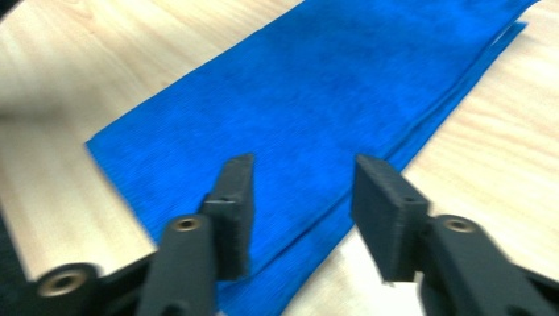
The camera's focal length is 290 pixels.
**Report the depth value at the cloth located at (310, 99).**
Roughly 0.199 meters.

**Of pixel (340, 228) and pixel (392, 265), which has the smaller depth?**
It looks like pixel (392, 265) is nearer.

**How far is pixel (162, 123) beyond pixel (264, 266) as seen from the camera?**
Around 0.056 meters, I think.

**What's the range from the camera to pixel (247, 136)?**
The camera is 0.185 meters from pixel (247, 136).

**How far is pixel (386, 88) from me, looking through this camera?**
It's 0.197 meters away.

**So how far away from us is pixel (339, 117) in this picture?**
It's 0.188 meters away.

